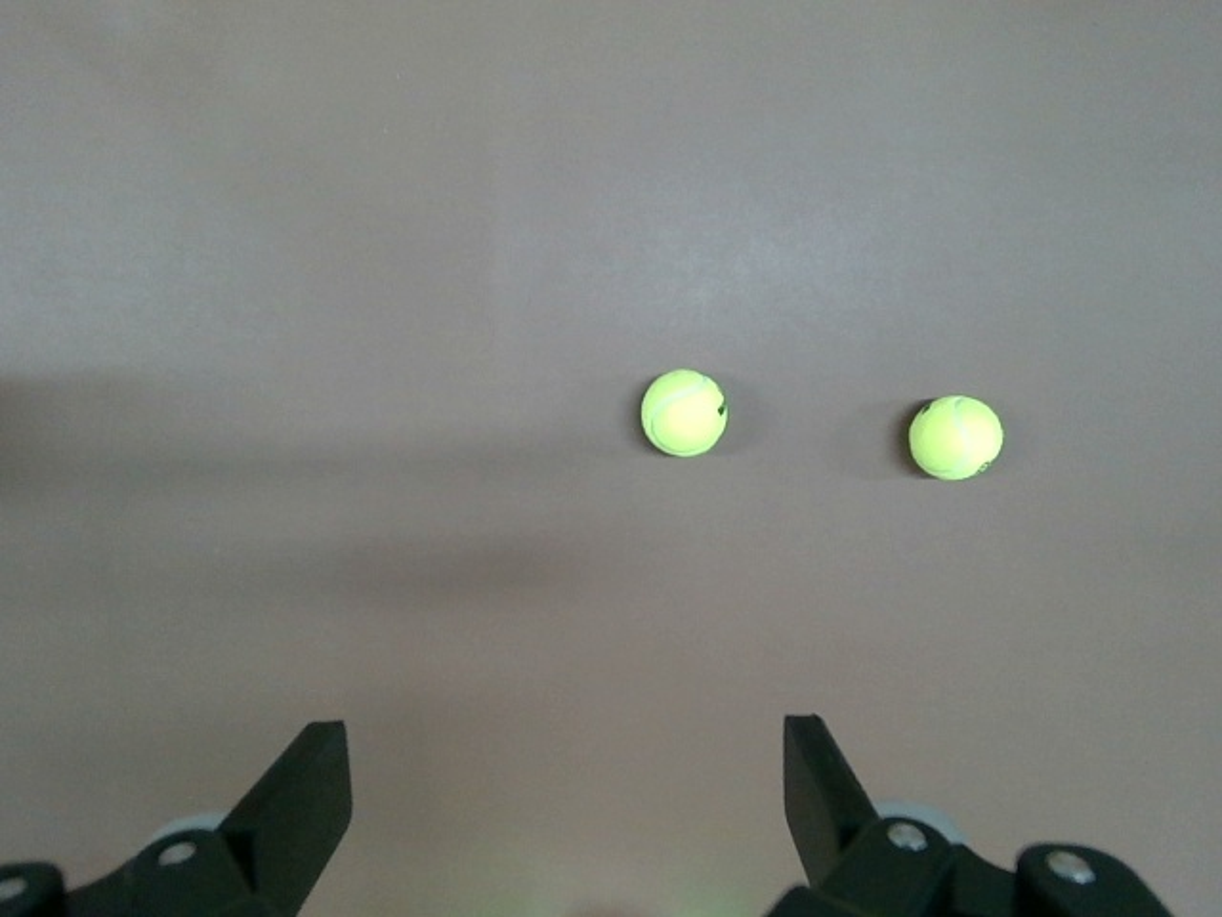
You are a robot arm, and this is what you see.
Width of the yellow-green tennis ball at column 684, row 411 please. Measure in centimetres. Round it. Somewhere near 6 centimetres.
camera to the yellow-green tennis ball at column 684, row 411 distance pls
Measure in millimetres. Somewhere near 554 millimetres.
